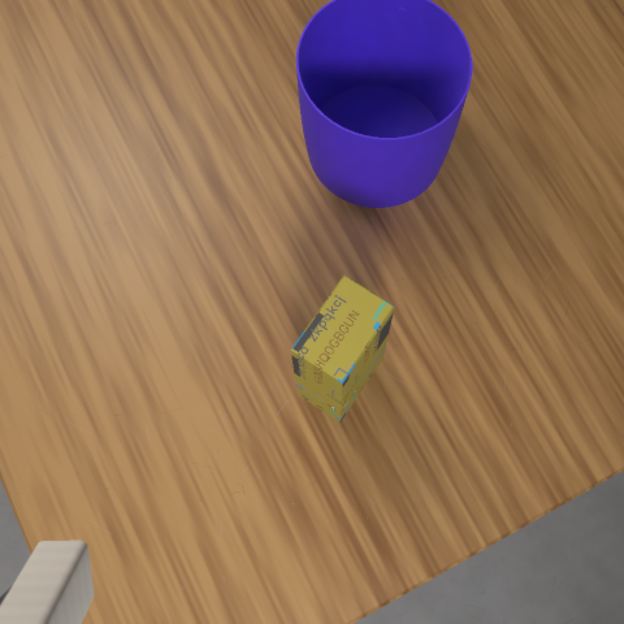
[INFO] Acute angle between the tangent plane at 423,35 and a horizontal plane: 89 deg
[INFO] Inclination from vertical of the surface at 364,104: 90 deg
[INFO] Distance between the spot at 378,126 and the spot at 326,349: 0.194 meters
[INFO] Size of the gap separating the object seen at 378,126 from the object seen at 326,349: 0.076 meters
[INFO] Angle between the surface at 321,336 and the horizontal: 0 deg
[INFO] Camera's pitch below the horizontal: 72 deg
